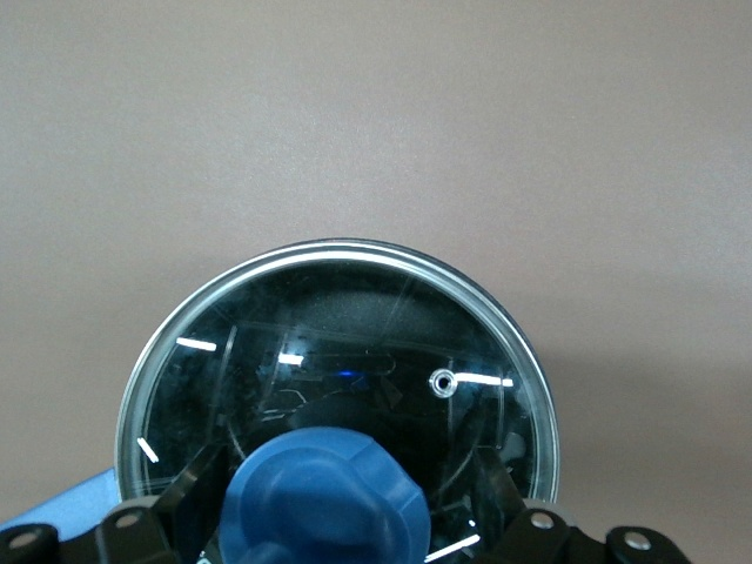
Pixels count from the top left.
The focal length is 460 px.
### I want to know how far the blue knob is from the camera. Measure in centimetres. Digits only.
13.3

### Tell me the sideways offset of the blue knob relative to the end effector. Measure in centimetres. Digits only. Use signs: + is right.
-0.7

